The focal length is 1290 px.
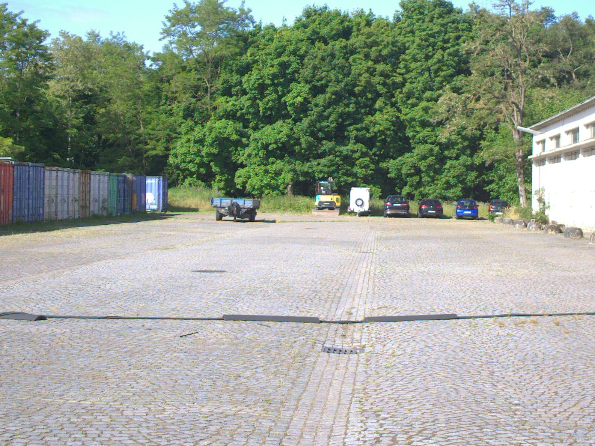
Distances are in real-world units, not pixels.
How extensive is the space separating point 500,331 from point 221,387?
5463 millimetres

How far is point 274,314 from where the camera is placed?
16829 mm

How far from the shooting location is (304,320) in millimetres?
15921

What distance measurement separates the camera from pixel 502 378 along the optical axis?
442 inches

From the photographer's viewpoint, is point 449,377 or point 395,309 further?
point 395,309

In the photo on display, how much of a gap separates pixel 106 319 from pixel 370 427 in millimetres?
7404

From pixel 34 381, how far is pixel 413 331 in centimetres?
587

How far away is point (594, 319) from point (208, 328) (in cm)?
482

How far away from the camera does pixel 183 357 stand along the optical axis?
12390mm

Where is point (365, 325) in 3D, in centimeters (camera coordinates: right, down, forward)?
(85, 128, 1610)

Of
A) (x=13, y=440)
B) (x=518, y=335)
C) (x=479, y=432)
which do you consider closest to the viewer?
(x=13, y=440)

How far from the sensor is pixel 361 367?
1223 centimetres

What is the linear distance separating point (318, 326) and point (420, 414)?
6.41m

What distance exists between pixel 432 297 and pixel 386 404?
10271 millimetres

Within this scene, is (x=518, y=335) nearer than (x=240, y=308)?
Yes

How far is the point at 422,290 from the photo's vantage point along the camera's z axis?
2155 centimetres

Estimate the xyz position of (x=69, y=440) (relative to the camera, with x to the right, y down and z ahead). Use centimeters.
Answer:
(-142, 134, 802)

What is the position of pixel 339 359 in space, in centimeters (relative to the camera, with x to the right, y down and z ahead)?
(42, 136, 1292)

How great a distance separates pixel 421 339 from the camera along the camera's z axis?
47.6 ft

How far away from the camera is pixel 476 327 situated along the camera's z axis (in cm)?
1555

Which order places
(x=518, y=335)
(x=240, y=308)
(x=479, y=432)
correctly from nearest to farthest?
(x=479, y=432), (x=518, y=335), (x=240, y=308)

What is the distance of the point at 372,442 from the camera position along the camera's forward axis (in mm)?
8322

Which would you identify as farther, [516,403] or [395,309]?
[395,309]
